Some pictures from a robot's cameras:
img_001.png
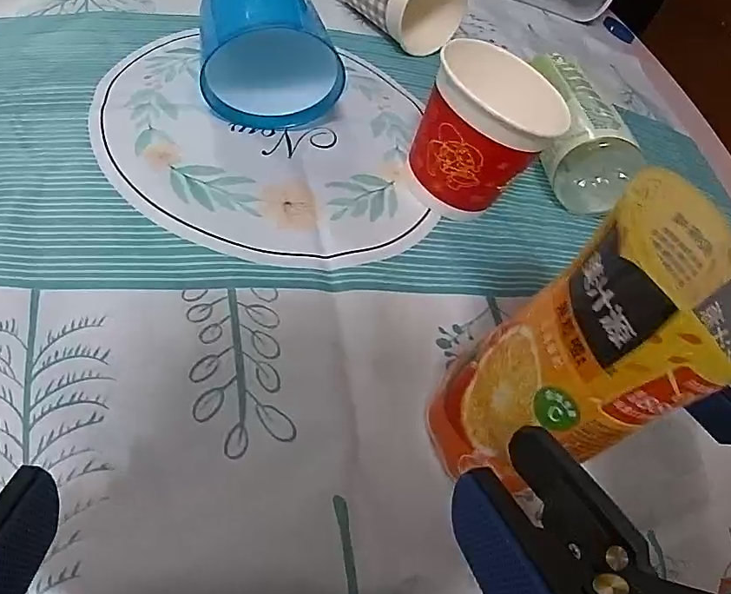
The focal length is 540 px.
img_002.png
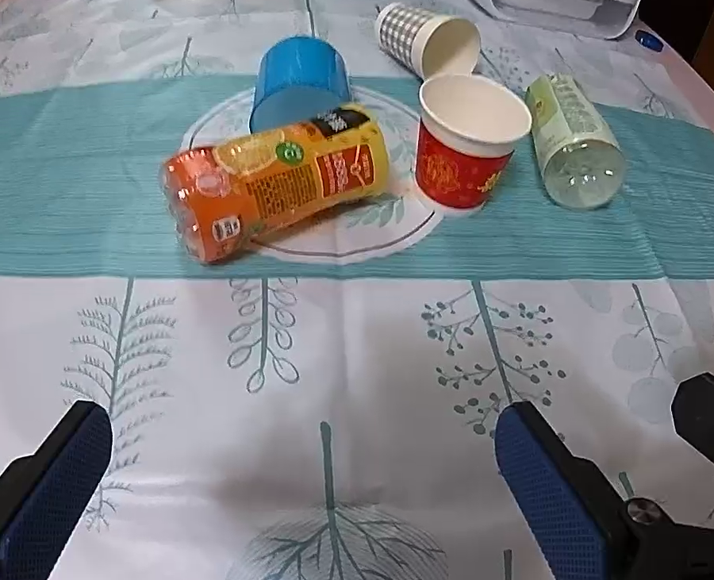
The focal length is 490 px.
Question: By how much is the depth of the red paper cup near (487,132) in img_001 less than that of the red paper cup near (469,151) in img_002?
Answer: 35 millimeters

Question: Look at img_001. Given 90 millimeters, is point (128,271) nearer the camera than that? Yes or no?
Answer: no

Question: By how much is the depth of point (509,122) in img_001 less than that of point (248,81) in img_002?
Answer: 170 millimeters

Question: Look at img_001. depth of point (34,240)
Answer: 189 millimeters

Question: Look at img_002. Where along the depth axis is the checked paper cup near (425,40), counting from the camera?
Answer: 361 millimeters

